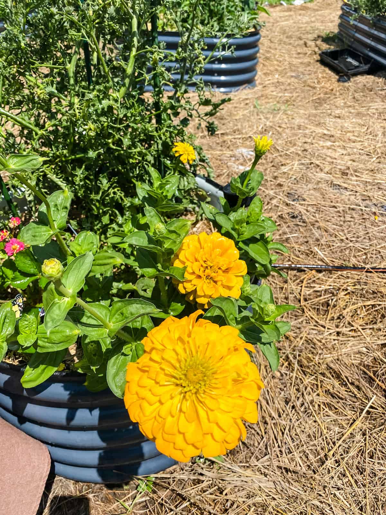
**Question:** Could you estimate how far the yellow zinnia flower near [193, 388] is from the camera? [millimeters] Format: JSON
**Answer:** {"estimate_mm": 350}

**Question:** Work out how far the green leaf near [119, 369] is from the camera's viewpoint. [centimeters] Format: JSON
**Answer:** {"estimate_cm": 39.9}

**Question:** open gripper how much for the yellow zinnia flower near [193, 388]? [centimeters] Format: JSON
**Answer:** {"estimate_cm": 10.6}

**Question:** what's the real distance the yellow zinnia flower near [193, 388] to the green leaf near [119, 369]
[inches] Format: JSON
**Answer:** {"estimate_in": 3.2}

